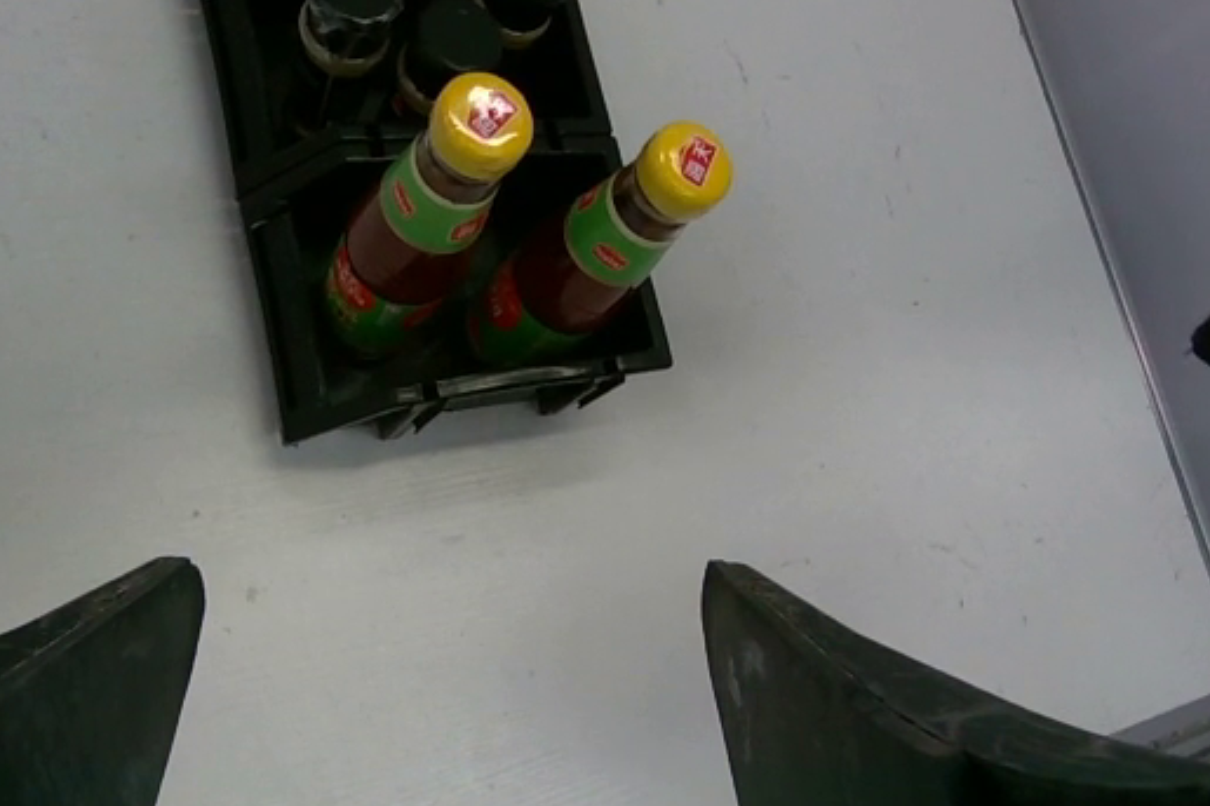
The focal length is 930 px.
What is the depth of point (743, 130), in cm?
58.5
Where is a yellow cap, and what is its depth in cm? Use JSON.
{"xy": [480, 116], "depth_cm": 29.5}
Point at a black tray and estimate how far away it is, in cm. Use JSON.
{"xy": [327, 391], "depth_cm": 41.5}
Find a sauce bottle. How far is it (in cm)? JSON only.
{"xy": [583, 262], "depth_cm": 36.9}
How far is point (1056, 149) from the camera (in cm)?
68.3
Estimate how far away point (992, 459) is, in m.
0.598
